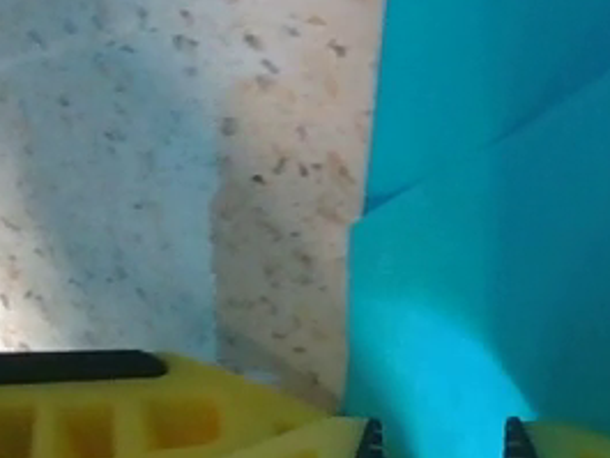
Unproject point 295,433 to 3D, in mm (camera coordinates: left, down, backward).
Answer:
(1, 19, -87)

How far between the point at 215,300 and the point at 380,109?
5.7cm

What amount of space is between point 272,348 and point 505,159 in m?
0.063

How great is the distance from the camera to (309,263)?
125 millimetres

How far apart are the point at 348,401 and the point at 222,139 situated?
4.1 centimetres

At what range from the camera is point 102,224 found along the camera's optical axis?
0.163m

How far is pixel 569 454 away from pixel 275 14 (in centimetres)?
6.1

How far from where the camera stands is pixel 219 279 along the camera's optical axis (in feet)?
0.471

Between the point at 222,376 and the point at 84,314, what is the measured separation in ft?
0.189

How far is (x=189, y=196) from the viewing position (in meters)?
0.140

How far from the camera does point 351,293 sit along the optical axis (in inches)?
4.64

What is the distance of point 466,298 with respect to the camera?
101mm

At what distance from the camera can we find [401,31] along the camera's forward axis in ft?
0.310

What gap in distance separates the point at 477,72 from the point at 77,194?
0.315 ft

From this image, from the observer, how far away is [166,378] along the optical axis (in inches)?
5.27

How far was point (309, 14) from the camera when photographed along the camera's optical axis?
0.105 meters

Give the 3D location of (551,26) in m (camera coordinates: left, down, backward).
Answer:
(-0.023, -0.019, -0.080)

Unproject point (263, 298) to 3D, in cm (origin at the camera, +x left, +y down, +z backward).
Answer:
(0.6, 1.0, -13.7)
